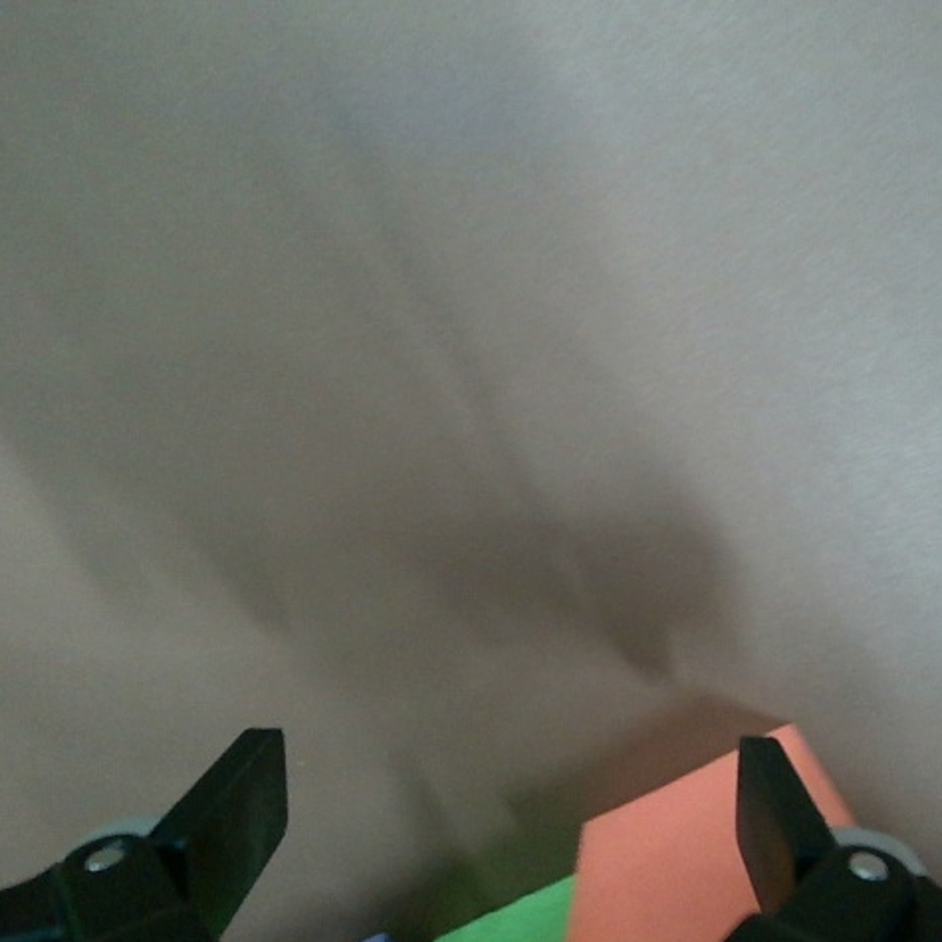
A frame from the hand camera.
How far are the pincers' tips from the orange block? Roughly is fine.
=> 5 centimeters
